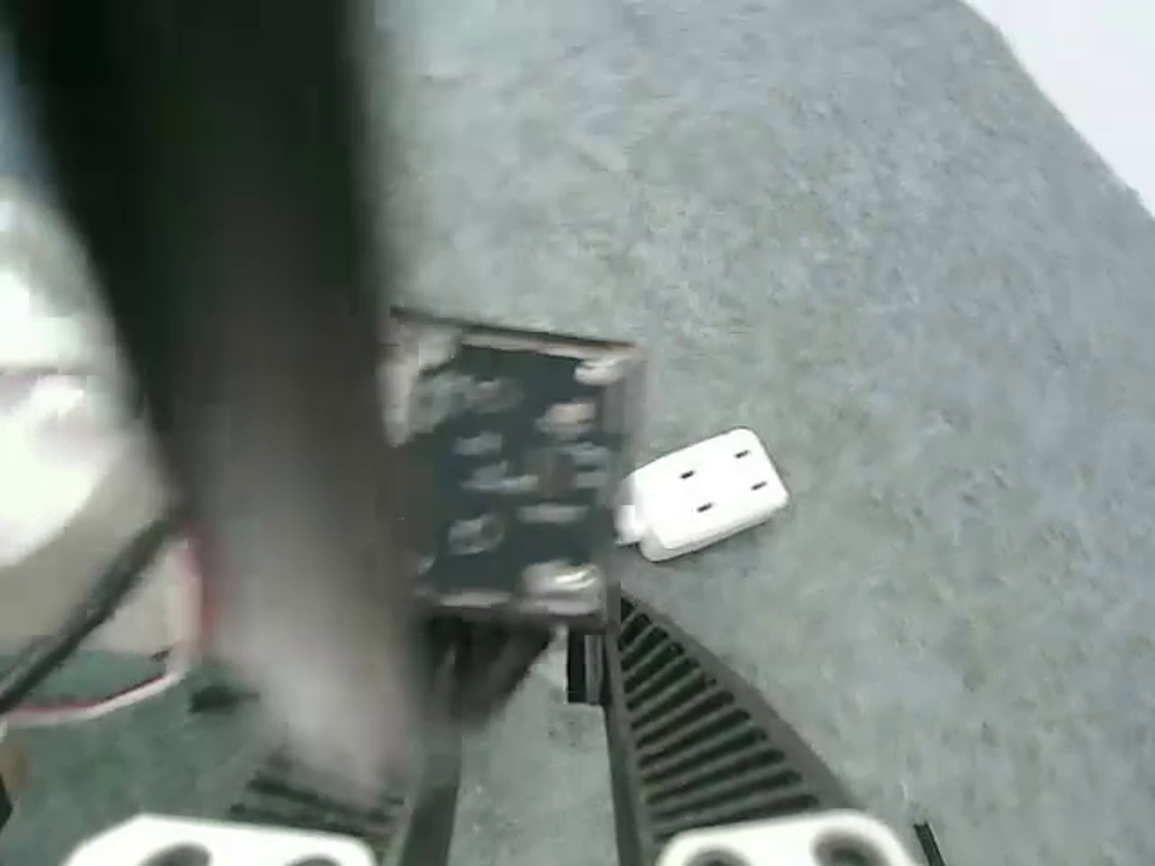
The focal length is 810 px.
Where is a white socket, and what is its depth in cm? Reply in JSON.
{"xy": [704, 489], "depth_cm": 26.0}
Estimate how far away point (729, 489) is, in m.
0.264
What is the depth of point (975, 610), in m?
0.289
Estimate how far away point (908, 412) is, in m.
0.314
